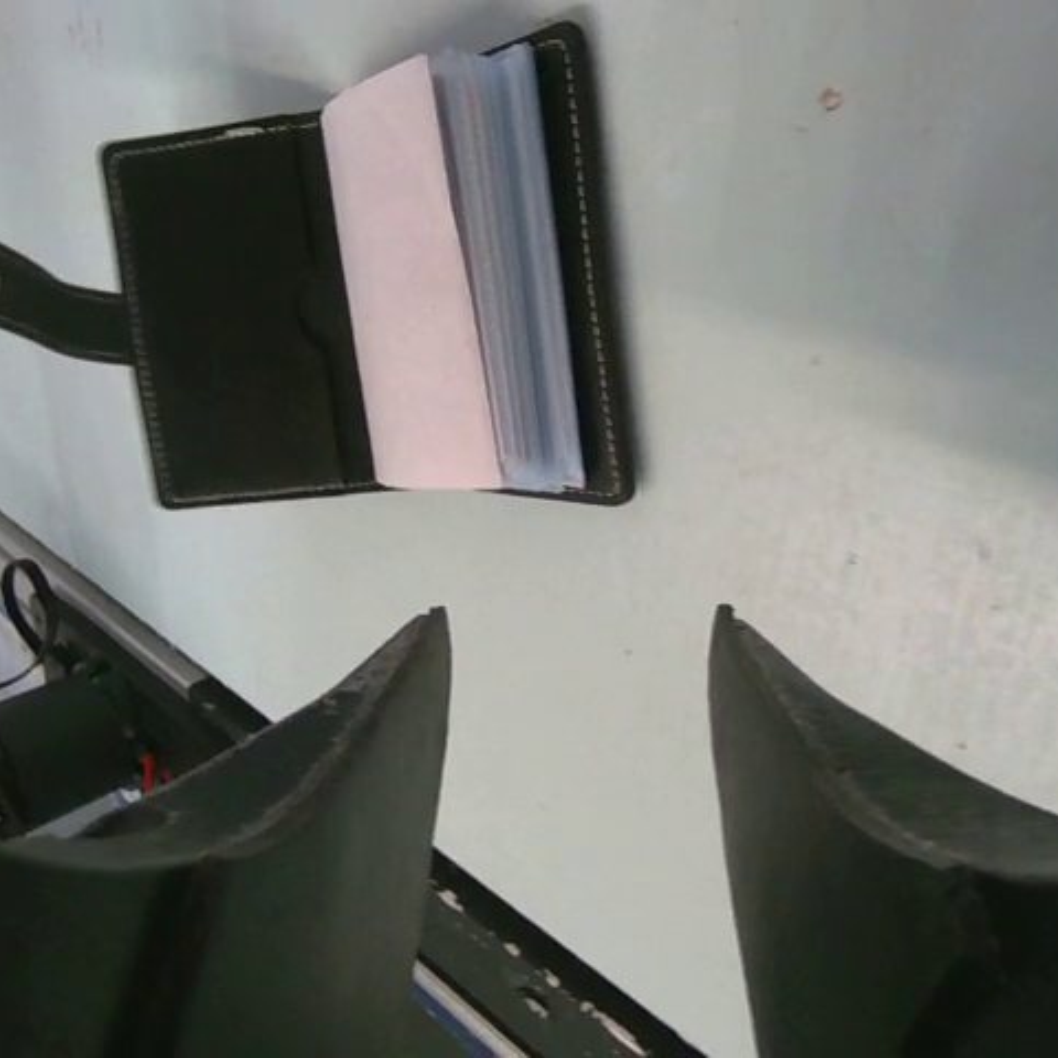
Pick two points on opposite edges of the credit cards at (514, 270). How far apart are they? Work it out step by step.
Physical size: about 2.1 cm
Edges: (470, 276), (560, 265)
Apparent size = sqrt((560 - 470)^2 + (276 - 265)^2) = 91 px
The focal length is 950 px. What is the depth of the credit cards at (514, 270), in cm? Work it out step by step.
Distance = focal length * physical size / apparent size = 950 * 2.1 / 91 = 21.9 cm
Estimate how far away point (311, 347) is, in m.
0.258
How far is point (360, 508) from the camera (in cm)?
30.5
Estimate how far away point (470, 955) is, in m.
0.337
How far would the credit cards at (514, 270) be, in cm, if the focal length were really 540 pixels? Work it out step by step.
Distance = focal length * physical size / apparent size = 540 * 2.1 / 91 = 12.5 cm
